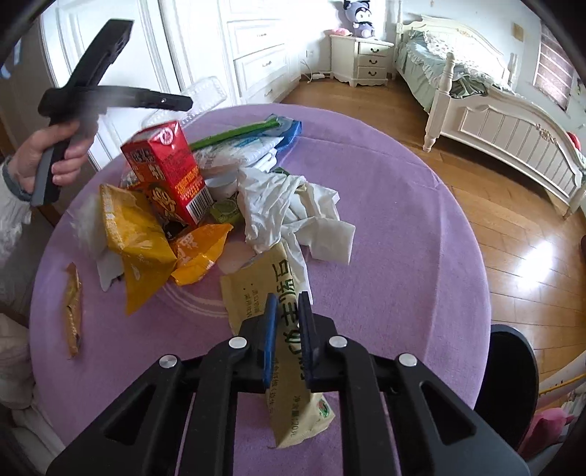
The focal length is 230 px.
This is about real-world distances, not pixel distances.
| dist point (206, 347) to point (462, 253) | 21.5 cm |
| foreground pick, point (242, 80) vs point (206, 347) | point (206, 347) |
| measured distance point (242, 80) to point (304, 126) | 110.6 cm |
